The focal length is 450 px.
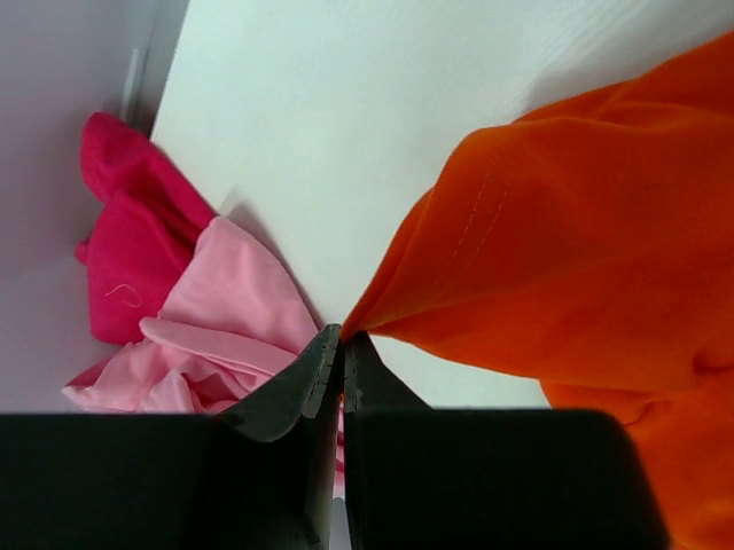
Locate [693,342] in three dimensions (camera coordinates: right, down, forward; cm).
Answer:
(11.7, 2.1, 15.6)

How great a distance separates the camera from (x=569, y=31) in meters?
0.151

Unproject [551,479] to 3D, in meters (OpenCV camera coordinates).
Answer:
(0.013, 0.014, 0.032)

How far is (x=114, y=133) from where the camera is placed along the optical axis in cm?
29.5

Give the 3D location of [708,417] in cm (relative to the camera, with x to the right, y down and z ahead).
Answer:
(13.1, 5.2, 16.8)

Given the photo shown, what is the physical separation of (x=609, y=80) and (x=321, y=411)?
0.149 m

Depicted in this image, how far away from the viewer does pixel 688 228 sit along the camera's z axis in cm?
13.8

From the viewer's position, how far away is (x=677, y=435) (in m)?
0.174

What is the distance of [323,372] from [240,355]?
19.3 centimetres

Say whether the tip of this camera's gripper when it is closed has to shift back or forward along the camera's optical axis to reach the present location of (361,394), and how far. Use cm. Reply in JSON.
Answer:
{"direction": "back", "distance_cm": 6.3}

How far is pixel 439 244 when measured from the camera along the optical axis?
13.7 cm

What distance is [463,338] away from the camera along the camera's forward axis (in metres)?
0.160

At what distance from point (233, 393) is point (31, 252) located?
0.741 feet

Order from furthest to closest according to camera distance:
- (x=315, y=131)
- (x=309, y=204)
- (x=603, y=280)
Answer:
1. (x=309, y=204)
2. (x=315, y=131)
3. (x=603, y=280)

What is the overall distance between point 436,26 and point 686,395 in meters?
0.172

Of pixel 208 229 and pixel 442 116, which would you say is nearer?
pixel 442 116

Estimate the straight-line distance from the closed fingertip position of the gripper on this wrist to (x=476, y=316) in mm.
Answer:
46

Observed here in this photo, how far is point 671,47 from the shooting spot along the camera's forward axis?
0.455 feet

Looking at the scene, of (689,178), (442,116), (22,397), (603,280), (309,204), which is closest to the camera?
(689,178)

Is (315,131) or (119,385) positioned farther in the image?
(119,385)

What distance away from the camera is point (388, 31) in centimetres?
18.5

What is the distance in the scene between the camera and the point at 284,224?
0.277 m

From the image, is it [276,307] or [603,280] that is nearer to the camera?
[603,280]

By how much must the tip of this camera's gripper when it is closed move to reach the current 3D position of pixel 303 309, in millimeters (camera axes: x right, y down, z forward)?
(-33, 2, 145)

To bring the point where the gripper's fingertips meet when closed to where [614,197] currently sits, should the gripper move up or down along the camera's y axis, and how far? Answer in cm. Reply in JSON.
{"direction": "up", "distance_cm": 4.2}

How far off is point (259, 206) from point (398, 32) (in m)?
0.139

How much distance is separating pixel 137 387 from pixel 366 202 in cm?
20.9
